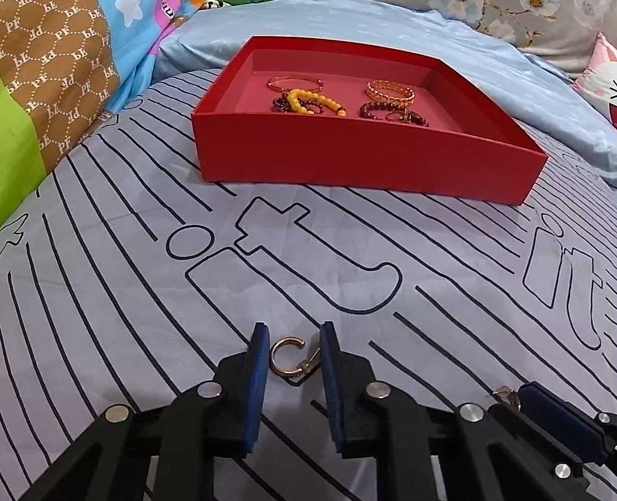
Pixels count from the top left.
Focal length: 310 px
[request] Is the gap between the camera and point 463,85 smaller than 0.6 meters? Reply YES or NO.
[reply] YES
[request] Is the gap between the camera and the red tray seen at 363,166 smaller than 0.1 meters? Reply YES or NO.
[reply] NO
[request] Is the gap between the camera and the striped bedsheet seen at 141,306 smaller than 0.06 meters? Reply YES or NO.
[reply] NO
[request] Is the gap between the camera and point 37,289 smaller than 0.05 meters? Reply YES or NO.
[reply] NO
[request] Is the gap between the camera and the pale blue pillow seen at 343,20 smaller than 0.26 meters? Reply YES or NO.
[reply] NO
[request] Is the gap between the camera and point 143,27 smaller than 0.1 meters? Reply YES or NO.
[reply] NO
